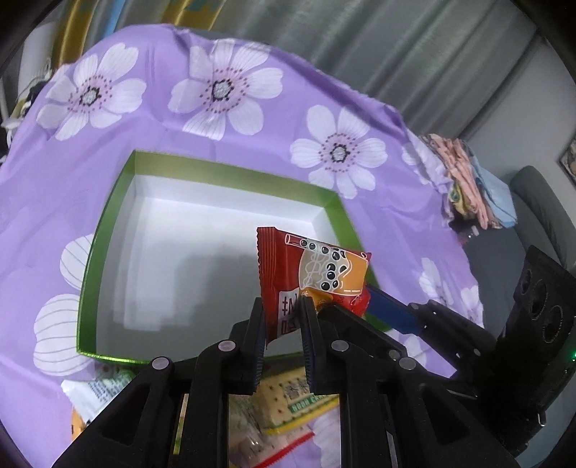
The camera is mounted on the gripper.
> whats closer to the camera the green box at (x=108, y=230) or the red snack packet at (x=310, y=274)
the red snack packet
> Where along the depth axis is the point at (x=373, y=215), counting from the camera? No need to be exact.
453mm
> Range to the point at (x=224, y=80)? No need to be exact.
327mm
